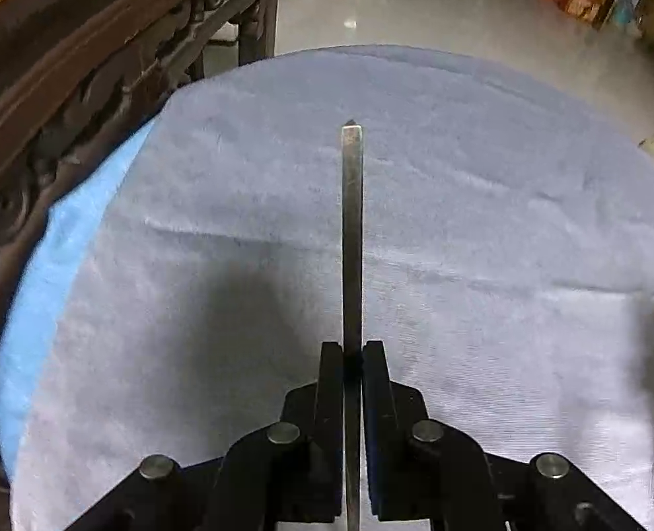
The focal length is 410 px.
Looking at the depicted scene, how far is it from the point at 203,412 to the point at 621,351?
1.187 feet

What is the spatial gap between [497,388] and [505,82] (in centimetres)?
46.4

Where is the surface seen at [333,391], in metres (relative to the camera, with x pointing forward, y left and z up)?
(0.096, -0.001, -0.031)

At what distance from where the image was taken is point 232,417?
247mm

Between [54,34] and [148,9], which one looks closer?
[54,34]

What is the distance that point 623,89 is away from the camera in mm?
2178

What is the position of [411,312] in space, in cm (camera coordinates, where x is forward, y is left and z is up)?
(30.4, -6.4, -3.6)

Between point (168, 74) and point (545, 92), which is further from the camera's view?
point (545, 92)

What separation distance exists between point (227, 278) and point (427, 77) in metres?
0.383

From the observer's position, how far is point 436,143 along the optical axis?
41.5 cm

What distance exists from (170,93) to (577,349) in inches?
20.59

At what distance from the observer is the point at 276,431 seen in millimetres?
77

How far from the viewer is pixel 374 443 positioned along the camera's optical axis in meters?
0.079

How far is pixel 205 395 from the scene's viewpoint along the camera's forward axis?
25.2 cm

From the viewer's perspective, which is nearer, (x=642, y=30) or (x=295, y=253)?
(x=295, y=253)

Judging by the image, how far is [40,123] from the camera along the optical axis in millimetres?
248

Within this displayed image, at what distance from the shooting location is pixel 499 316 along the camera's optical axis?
311 millimetres
